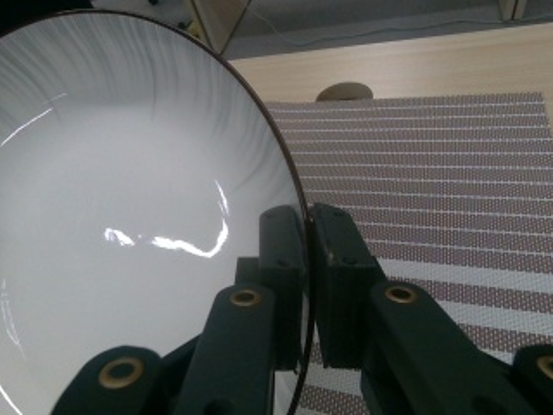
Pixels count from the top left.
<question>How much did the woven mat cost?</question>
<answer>Can't tell from the photo.</answer>
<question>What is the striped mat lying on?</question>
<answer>The striped mat is lying on a light wooden table.</answer>
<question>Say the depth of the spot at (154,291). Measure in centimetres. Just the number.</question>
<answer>15.6</answer>
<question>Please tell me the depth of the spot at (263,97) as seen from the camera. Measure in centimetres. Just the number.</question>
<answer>36.3</answer>
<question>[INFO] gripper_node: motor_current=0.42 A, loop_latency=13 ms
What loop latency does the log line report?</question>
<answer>The log line reports a loop latency of 13 ms.</answer>
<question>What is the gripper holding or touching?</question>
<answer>It is gripping the rim of a round white dish with a dark edge.</answer>
